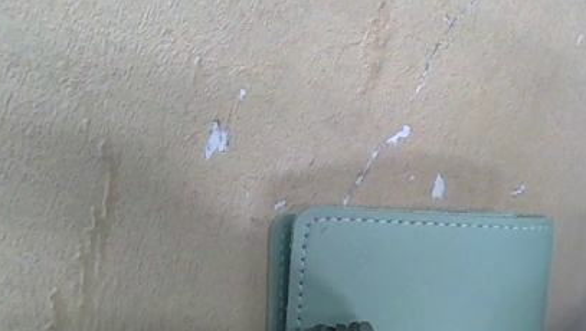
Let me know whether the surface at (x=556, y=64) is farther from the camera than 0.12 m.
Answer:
yes
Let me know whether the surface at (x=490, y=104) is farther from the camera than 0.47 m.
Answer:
no
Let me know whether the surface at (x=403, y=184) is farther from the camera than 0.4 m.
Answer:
no
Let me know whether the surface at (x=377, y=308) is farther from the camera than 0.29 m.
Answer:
no
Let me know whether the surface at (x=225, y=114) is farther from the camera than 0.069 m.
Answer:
yes
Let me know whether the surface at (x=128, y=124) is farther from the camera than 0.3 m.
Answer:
no
